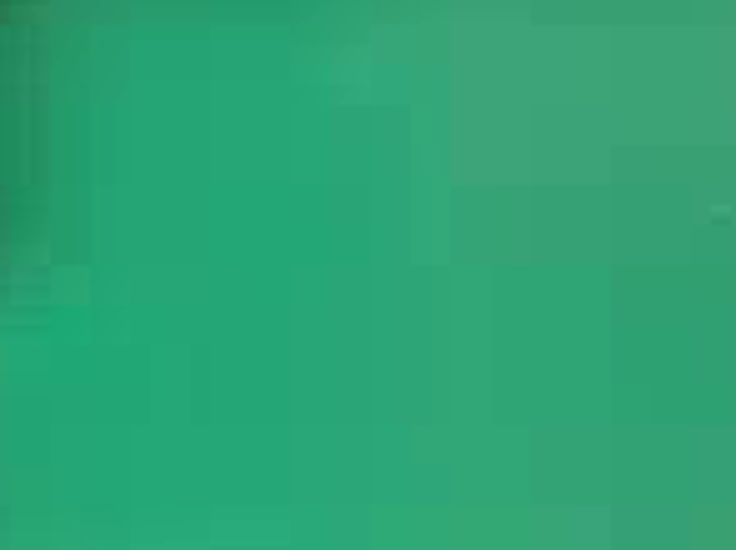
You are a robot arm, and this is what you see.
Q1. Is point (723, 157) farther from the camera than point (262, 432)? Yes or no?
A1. yes

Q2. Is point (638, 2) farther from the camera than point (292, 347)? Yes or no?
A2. yes

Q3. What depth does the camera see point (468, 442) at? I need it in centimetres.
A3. approximately 28.4 centimetres

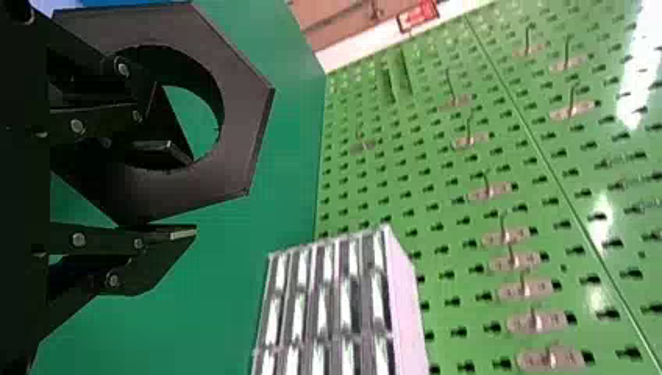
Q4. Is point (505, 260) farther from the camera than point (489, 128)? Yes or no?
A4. no

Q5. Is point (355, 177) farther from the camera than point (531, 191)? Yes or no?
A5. yes

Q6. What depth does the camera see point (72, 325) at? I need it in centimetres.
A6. approximately 30.6 centimetres

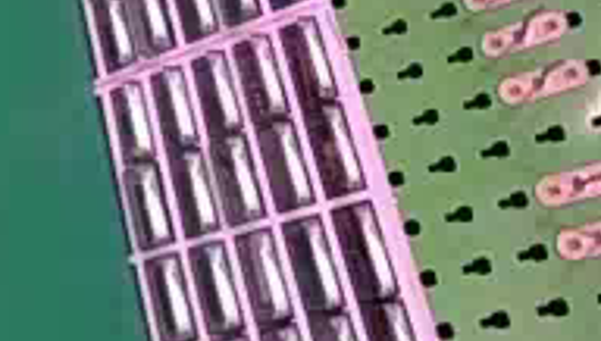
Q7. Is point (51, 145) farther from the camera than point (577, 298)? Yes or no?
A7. no

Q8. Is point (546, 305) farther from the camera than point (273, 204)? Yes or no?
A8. yes

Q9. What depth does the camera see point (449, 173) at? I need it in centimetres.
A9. approximately 69.4 centimetres

